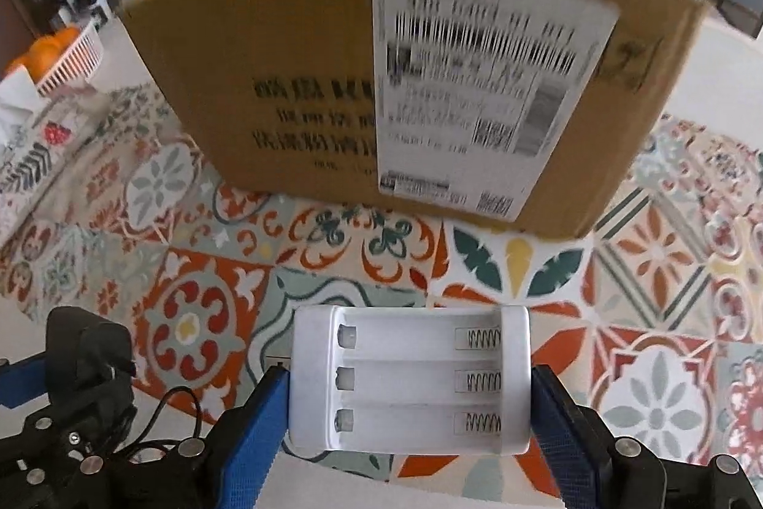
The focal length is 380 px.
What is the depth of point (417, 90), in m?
0.131
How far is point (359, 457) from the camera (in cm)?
17.0
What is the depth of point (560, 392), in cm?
9.4
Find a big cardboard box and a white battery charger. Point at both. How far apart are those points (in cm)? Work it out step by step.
Big cardboard box: pixel (304, 52), depth ~ 12.4 cm
White battery charger: pixel (410, 377), depth ~ 11.5 cm
Difference across the image ~ 12.4 cm
Depth difference = 12.4 - 11.5 = 0.9 cm
Total distance = sqrt(difference across the image**2 + depth difference**2) = sqrt(12.4**2 + 0.9**2) = 12.4 cm
